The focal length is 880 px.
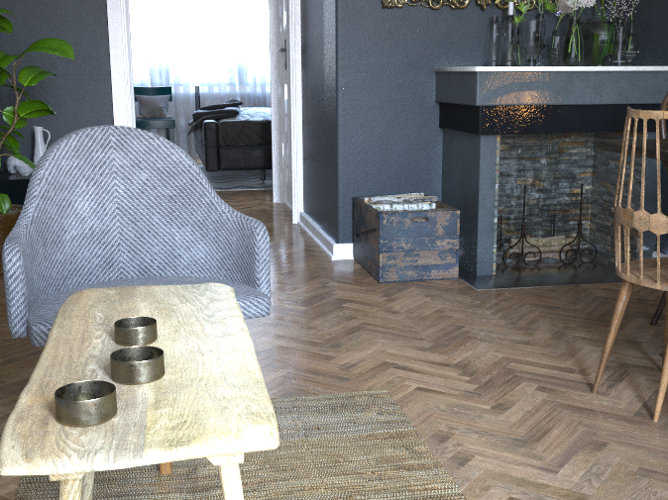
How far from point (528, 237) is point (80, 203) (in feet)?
9.69

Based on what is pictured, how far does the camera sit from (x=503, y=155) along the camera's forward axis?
460 cm

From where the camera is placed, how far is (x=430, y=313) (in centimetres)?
352

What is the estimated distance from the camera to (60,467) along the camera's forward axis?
3.11 feet

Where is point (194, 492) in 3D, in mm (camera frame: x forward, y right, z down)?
(2019, -320, 559)

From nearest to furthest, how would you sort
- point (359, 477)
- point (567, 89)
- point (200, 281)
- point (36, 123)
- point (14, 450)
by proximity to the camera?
point (14, 450), point (359, 477), point (200, 281), point (567, 89), point (36, 123)

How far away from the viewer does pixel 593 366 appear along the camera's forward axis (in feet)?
9.40

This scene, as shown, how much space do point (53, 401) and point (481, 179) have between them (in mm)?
3166

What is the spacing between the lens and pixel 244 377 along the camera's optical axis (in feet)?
3.90

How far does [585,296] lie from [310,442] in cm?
189

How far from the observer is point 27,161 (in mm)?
4226

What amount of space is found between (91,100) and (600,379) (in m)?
3.70

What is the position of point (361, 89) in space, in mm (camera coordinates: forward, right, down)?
(4425, 137, -806)

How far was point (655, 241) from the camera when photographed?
4.29 meters

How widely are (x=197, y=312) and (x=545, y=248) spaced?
317cm

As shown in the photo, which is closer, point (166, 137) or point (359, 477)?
point (359, 477)

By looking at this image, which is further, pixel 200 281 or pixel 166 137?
pixel 166 137

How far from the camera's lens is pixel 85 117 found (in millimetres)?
5283

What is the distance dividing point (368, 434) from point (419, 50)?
2.61m

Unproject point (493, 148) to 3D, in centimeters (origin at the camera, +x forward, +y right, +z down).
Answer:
(404, 73, -47)

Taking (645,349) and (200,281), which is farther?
(645,349)

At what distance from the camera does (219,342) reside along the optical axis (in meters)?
1.34

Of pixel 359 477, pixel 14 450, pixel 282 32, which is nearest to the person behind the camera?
pixel 14 450
